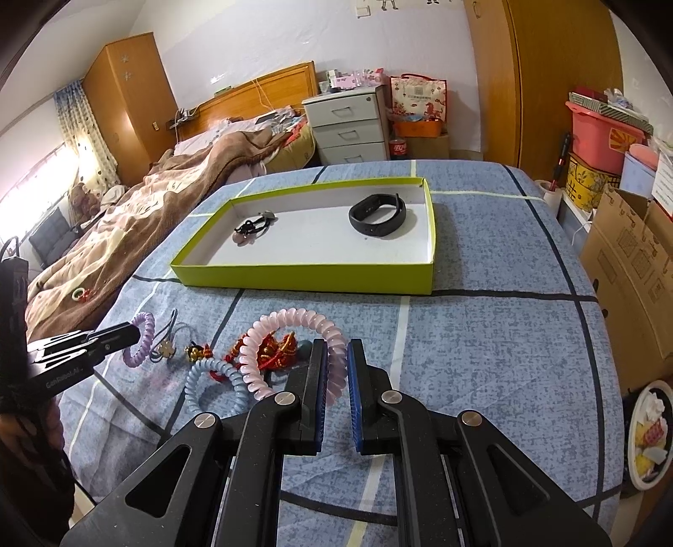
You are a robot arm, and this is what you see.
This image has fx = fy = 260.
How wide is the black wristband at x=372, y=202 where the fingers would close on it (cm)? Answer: About 6.0 cm, judging by the image.
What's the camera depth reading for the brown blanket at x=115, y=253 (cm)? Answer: I'd estimate 55.4 cm.
